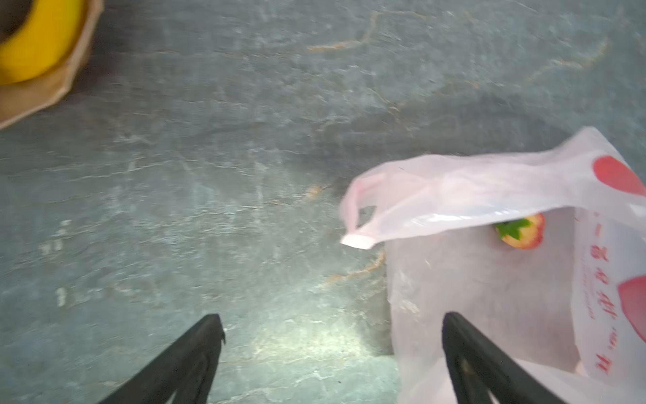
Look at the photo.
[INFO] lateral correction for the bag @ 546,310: Right
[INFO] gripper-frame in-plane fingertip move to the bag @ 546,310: Right: 0.303 m, then down: 0.179 m
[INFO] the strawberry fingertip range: 0.291 m
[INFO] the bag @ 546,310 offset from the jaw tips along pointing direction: 0.149 m
